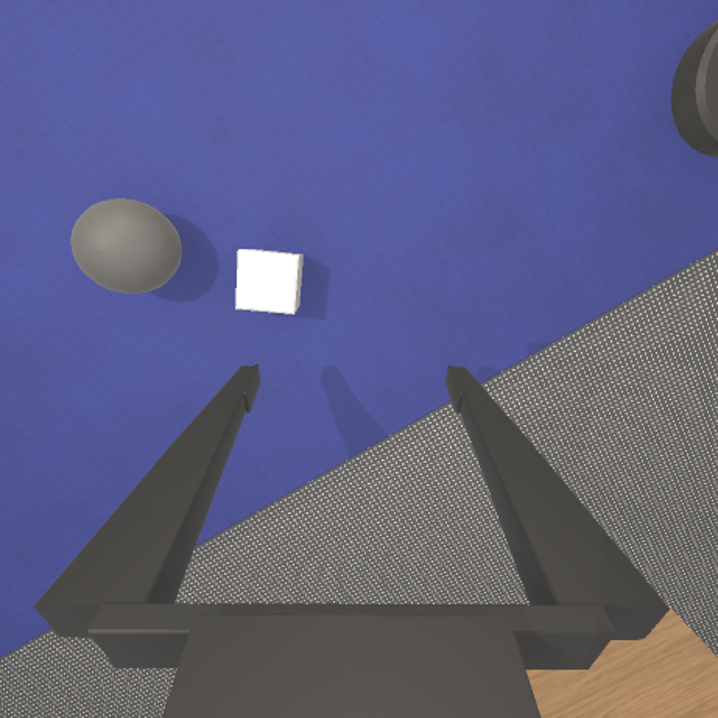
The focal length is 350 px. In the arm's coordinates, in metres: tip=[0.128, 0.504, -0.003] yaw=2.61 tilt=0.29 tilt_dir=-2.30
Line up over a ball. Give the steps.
Ball: at (126, 246)
Going straight down, the gripper lands at: (347, 337)
Gap right in the picture ≈ -0.122 m
Gap up in the picture ≈ 0.066 m
Picture right, in the arm's axes = (cos(yaw), sin(yaw)) = (cos(2.61), sin(2.61)) = (-0.862, 0.507)
Picture up, in the arm's axes = (-sin(yaw), cos(yaw)) = (-0.507, -0.862)
Move = gap right * picture right + gap up * picture up = -0.122 * (-0.862, 0.507) + 0.066 * (-0.507, -0.862) = (0.072, -0.119) m
Goal = tip + move = (0.128, 0.504) + (0.072, -0.119) = (0.200, 0.385) m
Distance to move = sqrt(0.072^2 + (-0.119)^2) = 0.139 m
Lined up before the move (within 0.02 m)? 0.139 >= 0.02, so no
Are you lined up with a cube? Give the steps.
Cube: at (268, 281)
Going straight down, the gripper lands at: (347, 337)
Gap right in the picture ≈ -0.050 m
Gap up in the picture ≈ 0.046 m
Picture right, in the arm's axes = (cos(yaw), sin(yaw)) = (cos(2.61), sin(2.61)) = (-0.862, 0.507)
Picture up, in the arm's axes = (-sin(yaw), cos(yaw)) = (-0.507, -0.862)
Move = gap right * picture right + gap up * picture up = -0.050 * (-0.862, 0.507) + 0.046 * (-0.507, -0.862) = (0.020, -0.065) m
Goal = tip + move = (0.128, 0.504) + (0.020, -0.065) = (0.148, 0.439) m
Distance to move = sqrt(0.020^2 + (-0.065)^2) = 0.068 m
Lined up (within 0.02 m)? 0.068 >= 0.02, so no
